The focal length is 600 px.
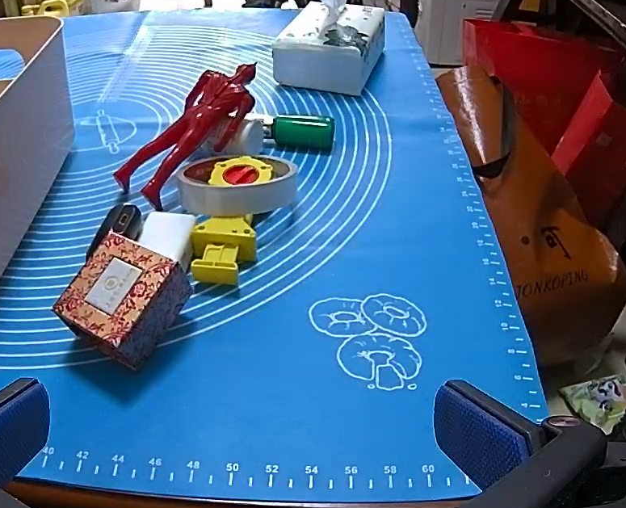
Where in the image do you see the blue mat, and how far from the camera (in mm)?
(335, 245), 410 mm

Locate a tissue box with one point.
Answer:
(328, 48)

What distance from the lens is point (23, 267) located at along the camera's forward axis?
0.383 m

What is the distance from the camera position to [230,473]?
0.281 meters

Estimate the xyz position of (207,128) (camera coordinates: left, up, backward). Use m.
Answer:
(0.079, 0.095, -0.446)

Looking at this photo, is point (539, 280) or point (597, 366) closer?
point (539, 280)

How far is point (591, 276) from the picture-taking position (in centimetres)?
79.4

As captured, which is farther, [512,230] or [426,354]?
[512,230]

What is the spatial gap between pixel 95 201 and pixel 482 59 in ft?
3.214

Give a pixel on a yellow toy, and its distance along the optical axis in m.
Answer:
(221, 248), 0.383 m

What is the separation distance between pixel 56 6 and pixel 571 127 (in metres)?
1.424

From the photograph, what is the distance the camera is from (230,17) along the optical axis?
750 millimetres

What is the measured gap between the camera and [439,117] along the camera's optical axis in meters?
0.548

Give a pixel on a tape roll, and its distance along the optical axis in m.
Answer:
(238,193), 0.388 m

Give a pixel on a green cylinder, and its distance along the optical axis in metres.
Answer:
(301, 131), 0.491 metres

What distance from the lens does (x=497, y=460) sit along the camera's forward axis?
4.16 inches

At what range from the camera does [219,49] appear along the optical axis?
662 millimetres

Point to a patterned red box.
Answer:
[125, 297]

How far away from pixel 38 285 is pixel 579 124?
885 millimetres

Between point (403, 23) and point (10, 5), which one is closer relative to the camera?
point (403, 23)

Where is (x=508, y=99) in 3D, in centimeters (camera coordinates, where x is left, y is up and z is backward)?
(-29.4, 22.7, -84.8)

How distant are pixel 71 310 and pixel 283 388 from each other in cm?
12.3

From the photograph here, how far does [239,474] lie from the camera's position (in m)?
0.281
